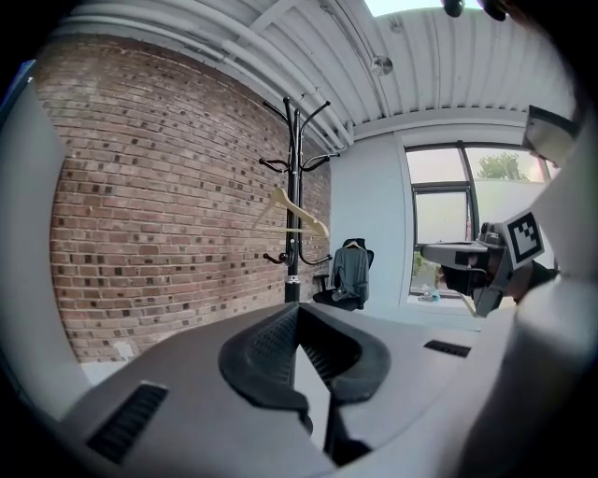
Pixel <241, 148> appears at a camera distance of 955 millimetres.
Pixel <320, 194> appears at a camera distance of 1920 millimetres.
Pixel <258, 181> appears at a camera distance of 1101 millimetres.
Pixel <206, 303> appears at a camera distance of 787 millimetres.
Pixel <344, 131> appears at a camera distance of 1520 millimetres.
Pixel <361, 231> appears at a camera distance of 1892 millimetres.
